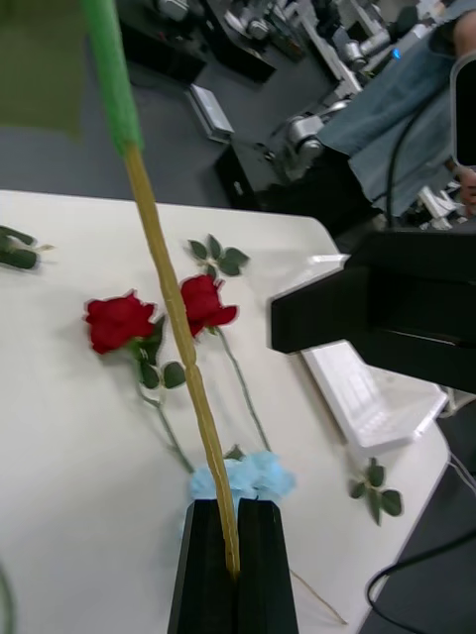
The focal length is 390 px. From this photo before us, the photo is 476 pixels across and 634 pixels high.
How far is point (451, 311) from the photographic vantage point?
0.485ft

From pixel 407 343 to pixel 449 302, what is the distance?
2.8 cm

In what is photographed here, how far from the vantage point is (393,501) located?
71.0cm

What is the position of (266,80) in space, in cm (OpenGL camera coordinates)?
(30.3, 235.7, -383.3)

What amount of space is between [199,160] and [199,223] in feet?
5.871

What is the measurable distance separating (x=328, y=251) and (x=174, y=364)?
0.721 m

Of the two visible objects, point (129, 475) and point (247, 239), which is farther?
point (247, 239)

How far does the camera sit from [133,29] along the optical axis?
2.192 metres

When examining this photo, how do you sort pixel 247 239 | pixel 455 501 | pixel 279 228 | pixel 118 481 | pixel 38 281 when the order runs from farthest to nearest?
pixel 455 501 → pixel 279 228 → pixel 247 239 → pixel 38 281 → pixel 118 481

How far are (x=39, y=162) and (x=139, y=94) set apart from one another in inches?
39.47

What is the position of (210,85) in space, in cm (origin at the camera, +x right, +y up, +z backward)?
(-19.6, 181.4, -301.5)

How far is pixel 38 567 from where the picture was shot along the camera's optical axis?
343mm

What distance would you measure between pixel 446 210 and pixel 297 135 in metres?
1.346

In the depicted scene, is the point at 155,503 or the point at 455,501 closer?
the point at 155,503

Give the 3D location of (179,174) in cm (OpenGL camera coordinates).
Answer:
(-30.9, 79.2, -215.3)

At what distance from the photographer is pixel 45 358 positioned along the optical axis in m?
0.435

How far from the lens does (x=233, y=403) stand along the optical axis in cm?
58.6

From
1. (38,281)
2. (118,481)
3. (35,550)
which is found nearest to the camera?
(35,550)

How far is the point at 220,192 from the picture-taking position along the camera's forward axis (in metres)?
2.341

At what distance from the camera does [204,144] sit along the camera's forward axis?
2.481 metres

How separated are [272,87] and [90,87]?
2555 millimetres

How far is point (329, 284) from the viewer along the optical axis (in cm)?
15.7

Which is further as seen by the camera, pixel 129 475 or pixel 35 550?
pixel 129 475
